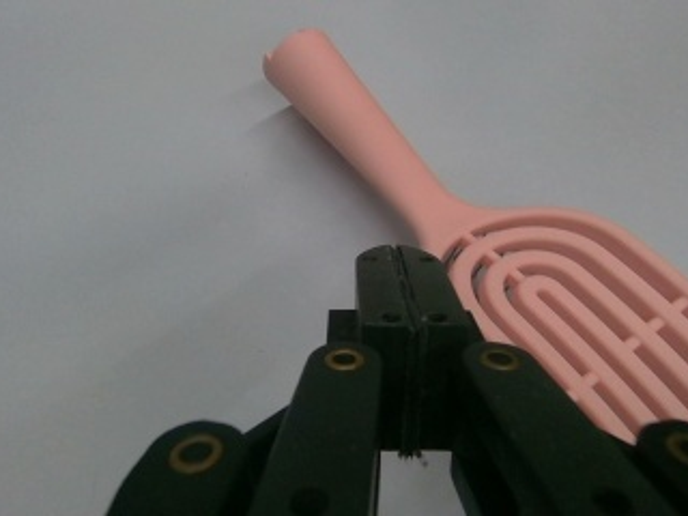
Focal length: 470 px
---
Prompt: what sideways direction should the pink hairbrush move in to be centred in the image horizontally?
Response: Left.

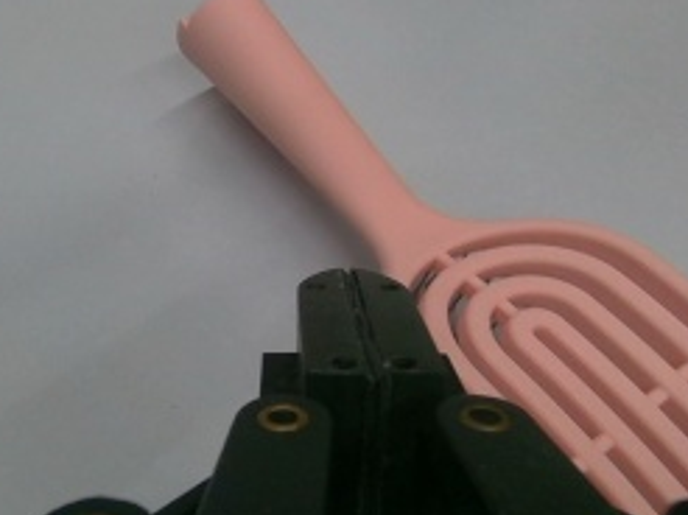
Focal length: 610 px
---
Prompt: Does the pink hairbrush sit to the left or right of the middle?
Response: Right.

